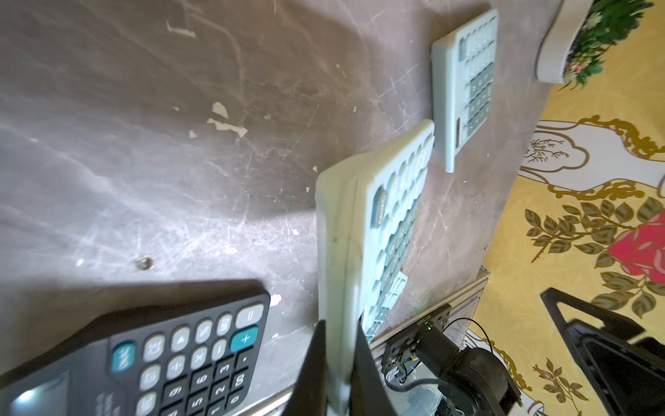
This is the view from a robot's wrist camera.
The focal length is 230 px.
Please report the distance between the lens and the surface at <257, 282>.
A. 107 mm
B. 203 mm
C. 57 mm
B
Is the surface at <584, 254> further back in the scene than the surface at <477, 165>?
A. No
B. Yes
B
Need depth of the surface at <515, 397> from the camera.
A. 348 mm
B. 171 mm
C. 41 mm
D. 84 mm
A
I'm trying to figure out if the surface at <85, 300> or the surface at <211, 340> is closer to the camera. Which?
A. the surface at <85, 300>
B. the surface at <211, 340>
A
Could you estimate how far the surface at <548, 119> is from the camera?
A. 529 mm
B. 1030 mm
A
